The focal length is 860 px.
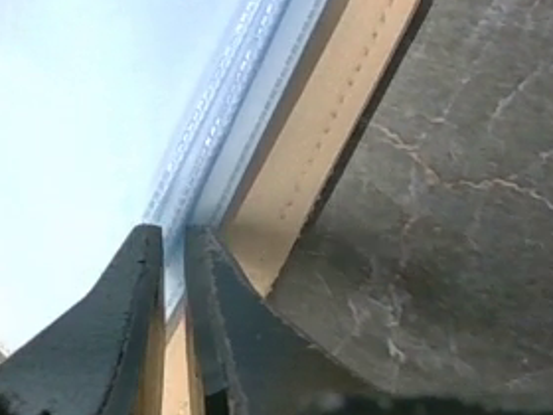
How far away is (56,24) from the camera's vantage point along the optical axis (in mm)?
161

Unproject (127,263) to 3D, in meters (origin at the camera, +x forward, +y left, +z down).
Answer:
(0.120, 0.021, 0.008)

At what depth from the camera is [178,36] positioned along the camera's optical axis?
0.15 metres

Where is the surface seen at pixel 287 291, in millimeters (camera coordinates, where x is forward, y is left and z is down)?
(157, -1, 15)

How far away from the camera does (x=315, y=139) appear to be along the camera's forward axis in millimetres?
150

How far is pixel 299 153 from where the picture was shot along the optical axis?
0.15 metres

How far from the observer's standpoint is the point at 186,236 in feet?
0.47

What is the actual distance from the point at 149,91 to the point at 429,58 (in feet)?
0.17

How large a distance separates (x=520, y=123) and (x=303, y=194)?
3.8cm

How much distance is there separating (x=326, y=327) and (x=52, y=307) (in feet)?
0.18

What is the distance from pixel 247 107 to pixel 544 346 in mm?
62

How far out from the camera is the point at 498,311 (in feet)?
0.47

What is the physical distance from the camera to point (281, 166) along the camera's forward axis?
15.2 centimetres

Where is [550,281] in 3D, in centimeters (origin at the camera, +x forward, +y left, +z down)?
(14.0, -4.2, 1.1)

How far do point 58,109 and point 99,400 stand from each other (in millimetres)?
99

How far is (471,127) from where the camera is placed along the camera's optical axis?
14.1 cm

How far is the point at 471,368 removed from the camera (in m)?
0.15
